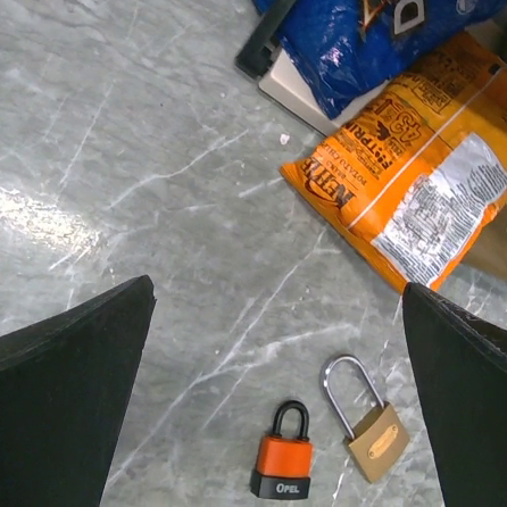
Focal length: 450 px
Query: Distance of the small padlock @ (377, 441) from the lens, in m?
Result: 0.395 metres
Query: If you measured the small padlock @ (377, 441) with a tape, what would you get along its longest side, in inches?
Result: 4.5 inches
